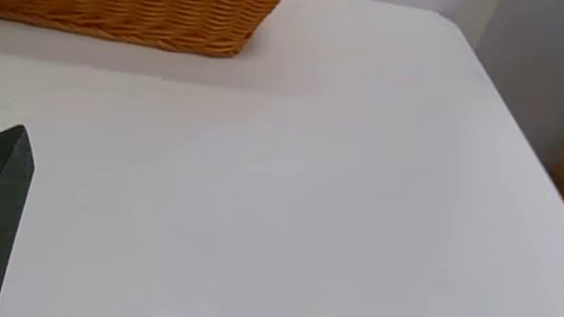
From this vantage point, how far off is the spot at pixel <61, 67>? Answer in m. 0.47 m
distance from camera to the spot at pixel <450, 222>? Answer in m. 0.45 m
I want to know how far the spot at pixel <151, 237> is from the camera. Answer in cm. 36 cm
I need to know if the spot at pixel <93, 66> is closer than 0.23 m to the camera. No
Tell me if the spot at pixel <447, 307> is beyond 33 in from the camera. No
